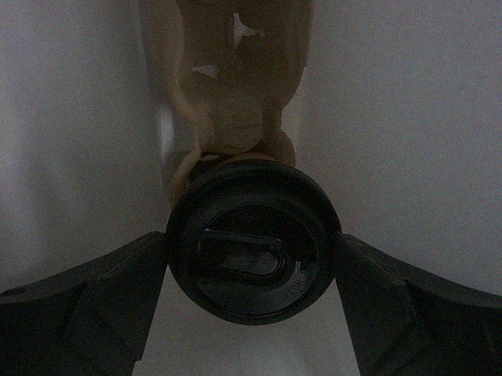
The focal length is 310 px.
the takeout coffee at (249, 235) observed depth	14 cm
